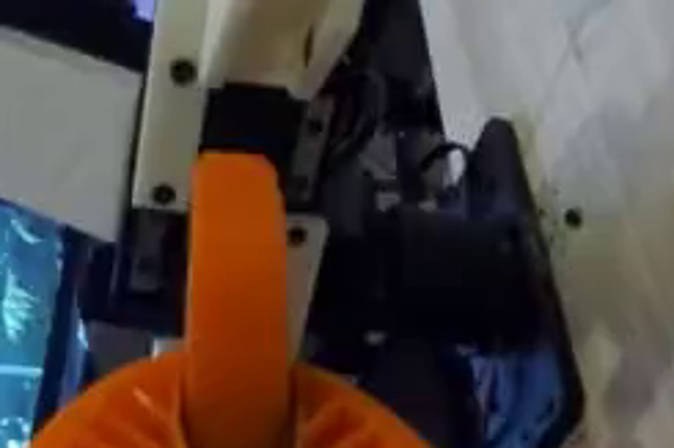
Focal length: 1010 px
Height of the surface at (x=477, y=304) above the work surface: 31 millimetres
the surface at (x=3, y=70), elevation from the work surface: 245 millimetres
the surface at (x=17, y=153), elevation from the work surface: 236 millimetres
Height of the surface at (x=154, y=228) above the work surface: 186 millimetres
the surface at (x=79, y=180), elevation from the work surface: 213 millimetres
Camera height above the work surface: 200 millimetres
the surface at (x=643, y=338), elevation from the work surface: 0 millimetres
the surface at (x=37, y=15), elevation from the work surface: 239 millimetres
